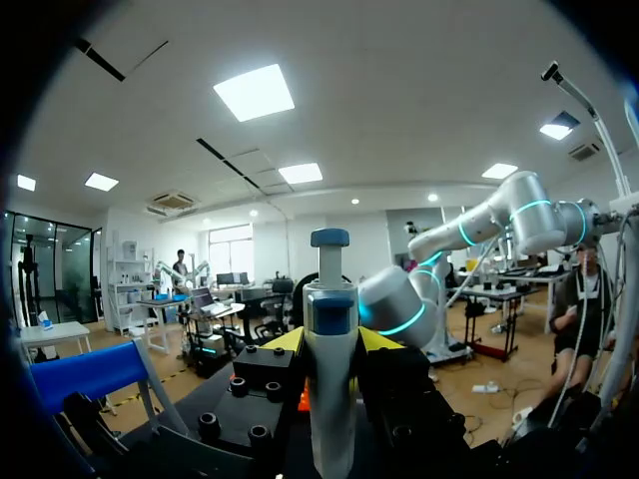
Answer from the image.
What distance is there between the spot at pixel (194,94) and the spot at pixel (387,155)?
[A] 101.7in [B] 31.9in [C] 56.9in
[A] 101.7in
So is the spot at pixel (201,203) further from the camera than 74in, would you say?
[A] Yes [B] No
[A] Yes
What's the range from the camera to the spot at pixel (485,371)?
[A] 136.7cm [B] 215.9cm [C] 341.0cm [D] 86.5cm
[A] 136.7cm
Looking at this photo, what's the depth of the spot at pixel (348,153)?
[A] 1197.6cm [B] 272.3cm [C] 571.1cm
[B] 272.3cm
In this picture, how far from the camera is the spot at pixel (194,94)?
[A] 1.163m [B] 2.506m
[A] 1.163m
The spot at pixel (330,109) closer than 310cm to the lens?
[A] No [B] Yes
[B] Yes
